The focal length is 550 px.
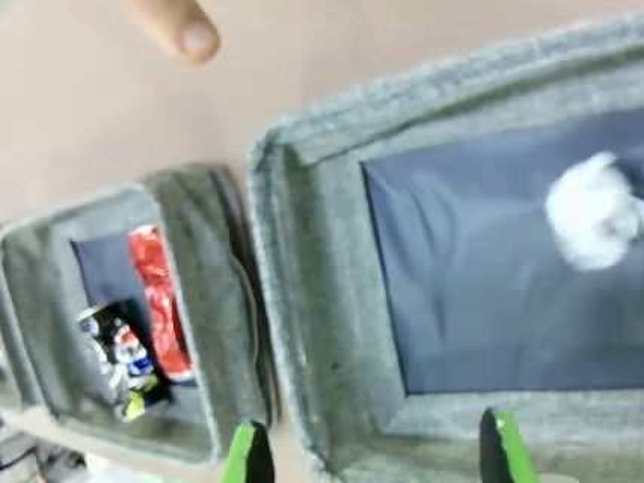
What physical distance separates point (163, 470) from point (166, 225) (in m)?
0.339

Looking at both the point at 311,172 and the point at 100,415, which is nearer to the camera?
the point at 311,172

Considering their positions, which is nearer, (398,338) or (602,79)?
(602,79)

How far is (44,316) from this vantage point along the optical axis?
1.800 ft

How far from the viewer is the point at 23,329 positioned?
0.525 m

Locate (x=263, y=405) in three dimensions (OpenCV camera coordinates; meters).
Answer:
(-0.047, 0.127, 0.418)

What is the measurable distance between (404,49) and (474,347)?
0.190 meters

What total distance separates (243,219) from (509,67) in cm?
24.4

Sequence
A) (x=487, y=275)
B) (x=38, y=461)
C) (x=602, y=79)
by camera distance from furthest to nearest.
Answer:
(x=38, y=461) > (x=487, y=275) > (x=602, y=79)

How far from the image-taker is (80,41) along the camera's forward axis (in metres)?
0.509

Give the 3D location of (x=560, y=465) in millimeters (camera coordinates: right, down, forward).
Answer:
(133, 123, 270)

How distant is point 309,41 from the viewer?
36.3 centimetres

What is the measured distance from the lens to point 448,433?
334mm

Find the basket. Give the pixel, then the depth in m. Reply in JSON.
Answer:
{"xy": [305, 292], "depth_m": 0.339}

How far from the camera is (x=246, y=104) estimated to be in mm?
403

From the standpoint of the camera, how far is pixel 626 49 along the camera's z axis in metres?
0.204

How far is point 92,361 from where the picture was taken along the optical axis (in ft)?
1.890

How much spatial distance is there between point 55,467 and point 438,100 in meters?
2.690
